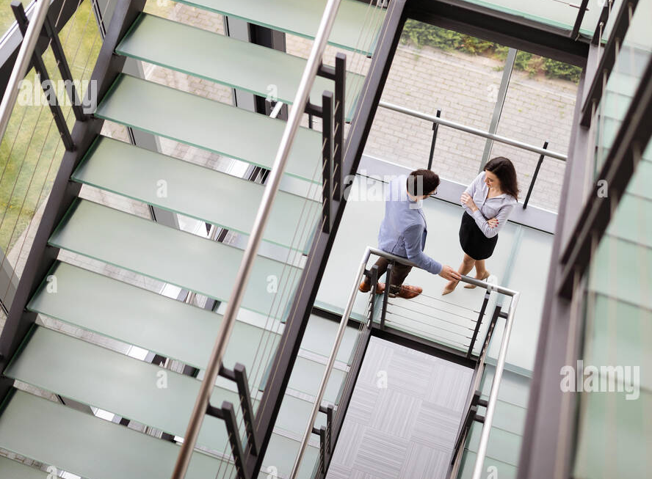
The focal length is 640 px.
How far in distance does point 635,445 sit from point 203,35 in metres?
2.71

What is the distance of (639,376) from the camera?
1.20 meters

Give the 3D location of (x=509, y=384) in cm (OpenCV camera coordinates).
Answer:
(139, 111, 478)

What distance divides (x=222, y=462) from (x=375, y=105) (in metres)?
1.73

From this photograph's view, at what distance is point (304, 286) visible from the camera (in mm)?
2716

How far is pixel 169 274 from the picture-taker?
2.94m

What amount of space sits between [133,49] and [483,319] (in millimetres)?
2973

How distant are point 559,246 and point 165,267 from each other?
1.79m

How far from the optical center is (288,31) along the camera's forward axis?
3.05 metres

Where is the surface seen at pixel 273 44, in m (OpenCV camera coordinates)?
(-0.36, -1.35, 4.42)

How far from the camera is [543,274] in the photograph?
15.6 feet

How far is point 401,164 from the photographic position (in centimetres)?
536

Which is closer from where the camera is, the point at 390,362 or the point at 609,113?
the point at 609,113

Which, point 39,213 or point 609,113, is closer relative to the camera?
point 609,113

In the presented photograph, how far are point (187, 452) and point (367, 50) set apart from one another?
75.9 inches

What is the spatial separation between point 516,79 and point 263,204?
335 cm

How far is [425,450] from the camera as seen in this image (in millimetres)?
5187

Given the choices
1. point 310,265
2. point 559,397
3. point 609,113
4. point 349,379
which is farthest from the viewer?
point 349,379

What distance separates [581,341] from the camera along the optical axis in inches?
57.4

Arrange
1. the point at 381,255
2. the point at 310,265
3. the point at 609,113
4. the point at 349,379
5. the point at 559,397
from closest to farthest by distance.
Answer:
1. the point at 559,397
2. the point at 609,113
3. the point at 310,265
4. the point at 381,255
5. the point at 349,379

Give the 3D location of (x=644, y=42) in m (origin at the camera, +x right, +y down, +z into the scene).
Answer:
(0.92, -0.57, 1.75)

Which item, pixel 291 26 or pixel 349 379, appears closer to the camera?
pixel 291 26

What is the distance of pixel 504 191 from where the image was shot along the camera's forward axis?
3.60 m
